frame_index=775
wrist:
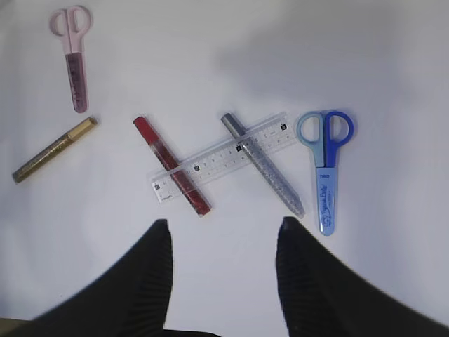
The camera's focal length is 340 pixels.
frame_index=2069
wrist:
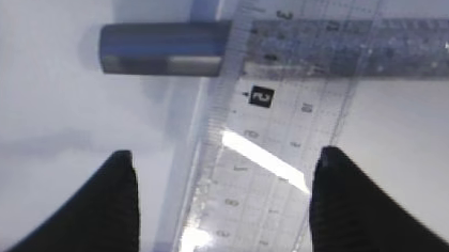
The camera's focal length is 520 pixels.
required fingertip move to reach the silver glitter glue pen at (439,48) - right: 1.9 inches; up: 1.0 inches; forward: 0.2 inches
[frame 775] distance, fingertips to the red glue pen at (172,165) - 10.3 inches
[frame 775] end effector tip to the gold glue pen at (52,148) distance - 14.0 inches
